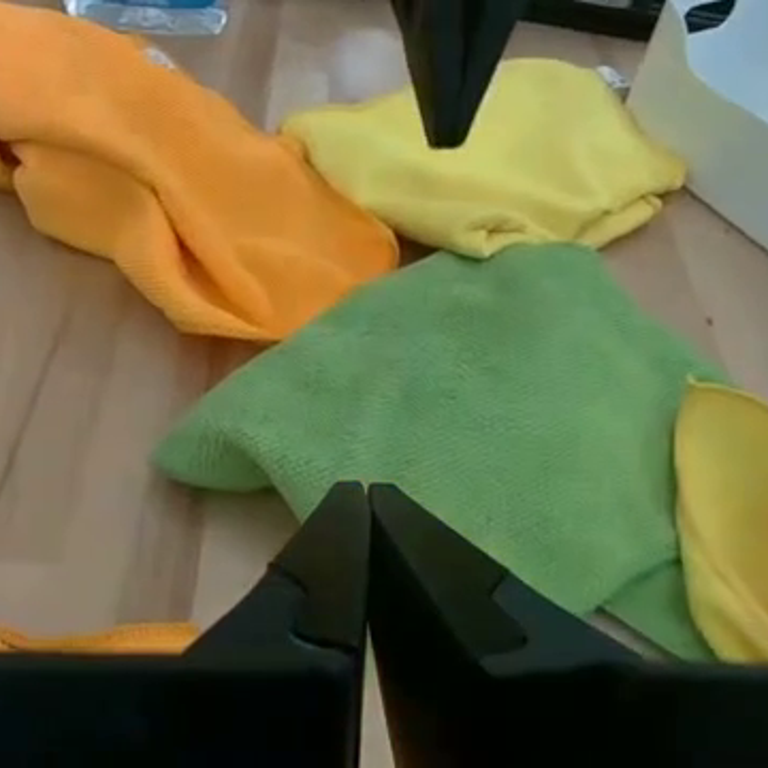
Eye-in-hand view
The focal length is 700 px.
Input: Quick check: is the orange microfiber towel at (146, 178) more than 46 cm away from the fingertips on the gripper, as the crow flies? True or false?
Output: false
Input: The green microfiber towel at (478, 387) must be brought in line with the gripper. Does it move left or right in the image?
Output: left
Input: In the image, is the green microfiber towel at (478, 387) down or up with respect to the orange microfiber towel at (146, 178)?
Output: down
